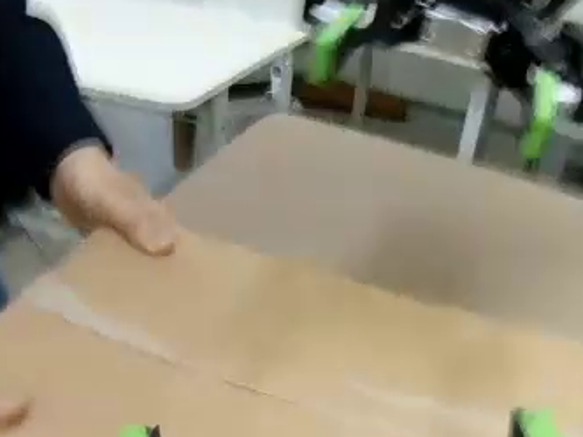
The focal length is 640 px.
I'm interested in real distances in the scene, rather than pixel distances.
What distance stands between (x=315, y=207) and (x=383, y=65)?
2.548 meters

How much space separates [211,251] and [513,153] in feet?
8.242

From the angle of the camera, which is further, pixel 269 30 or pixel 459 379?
pixel 269 30

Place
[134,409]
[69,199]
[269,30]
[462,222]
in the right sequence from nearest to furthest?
[134,409] → [69,199] → [462,222] → [269,30]

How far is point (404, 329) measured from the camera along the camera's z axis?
1.247ft

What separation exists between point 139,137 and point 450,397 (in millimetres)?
1993

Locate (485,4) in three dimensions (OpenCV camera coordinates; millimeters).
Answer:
(98, -109, 301)

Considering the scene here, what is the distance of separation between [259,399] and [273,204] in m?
0.385

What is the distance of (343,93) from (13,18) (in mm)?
2755

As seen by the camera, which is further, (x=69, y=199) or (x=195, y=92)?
(x=195, y=92)

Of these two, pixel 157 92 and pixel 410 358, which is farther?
pixel 157 92

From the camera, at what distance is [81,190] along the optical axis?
1.421 ft

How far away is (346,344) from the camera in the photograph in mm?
361

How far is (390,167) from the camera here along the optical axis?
0.796 metres

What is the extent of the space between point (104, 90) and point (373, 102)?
2.292 meters

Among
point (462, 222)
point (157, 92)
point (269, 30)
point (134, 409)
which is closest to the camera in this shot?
point (134, 409)

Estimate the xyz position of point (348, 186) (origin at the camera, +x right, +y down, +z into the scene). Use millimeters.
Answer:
(66, -37, 737)

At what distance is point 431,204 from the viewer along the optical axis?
2.377 ft

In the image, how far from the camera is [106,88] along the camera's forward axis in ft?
3.140

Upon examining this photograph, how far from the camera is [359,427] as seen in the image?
310 millimetres

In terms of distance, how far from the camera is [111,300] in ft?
1.206

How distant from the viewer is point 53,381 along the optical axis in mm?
310

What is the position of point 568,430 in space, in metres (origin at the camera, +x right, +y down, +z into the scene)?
(0.155, 0.118, 0.321)
